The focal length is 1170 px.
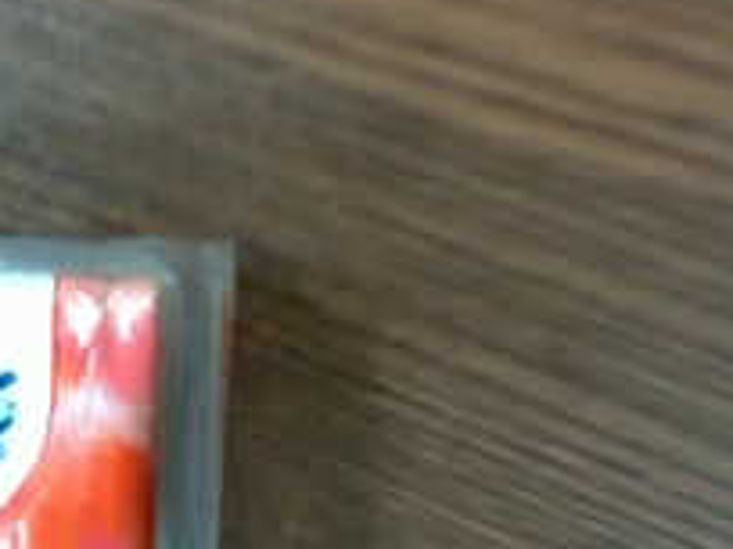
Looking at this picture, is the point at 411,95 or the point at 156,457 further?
the point at 411,95

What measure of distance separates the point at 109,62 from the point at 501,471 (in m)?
0.06

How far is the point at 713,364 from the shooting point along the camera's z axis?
0.12 m

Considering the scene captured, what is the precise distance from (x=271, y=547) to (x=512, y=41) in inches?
2.27

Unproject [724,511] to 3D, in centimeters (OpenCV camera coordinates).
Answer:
(3.4, 2.4, 12.4)

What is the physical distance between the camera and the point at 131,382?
0.10m

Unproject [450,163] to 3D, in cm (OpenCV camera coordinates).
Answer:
(0.7, -1.1, 12.0)

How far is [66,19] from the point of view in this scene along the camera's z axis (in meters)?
0.12

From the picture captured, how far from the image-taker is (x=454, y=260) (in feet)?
0.40

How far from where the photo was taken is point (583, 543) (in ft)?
0.41

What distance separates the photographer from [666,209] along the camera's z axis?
0.392ft

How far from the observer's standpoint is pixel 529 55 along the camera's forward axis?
118 mm

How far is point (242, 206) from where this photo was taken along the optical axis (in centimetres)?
12.1

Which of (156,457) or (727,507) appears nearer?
(156,457)

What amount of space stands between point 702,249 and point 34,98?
0.07 metres

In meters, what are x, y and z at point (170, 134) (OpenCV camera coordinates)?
(-0.020, -0.014, 0.120)

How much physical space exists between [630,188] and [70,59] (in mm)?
57

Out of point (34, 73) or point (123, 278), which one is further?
point (34, 73)

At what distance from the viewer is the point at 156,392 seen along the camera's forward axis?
9.7 cm

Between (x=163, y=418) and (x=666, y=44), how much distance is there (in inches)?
2.27

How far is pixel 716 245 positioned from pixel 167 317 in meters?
0.05
